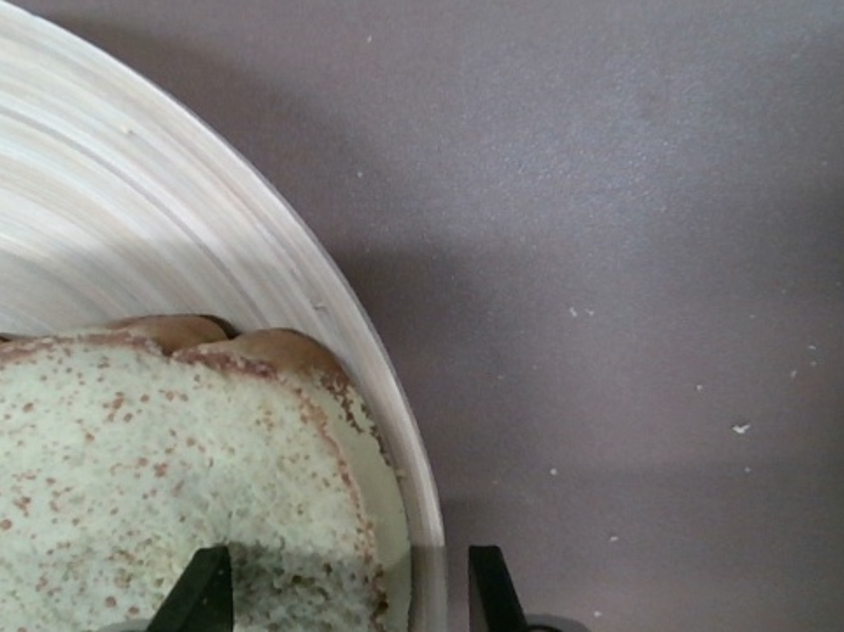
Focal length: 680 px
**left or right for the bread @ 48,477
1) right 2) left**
2)

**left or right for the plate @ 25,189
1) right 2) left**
2)

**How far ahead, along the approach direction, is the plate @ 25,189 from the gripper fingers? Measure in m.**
0.013 m

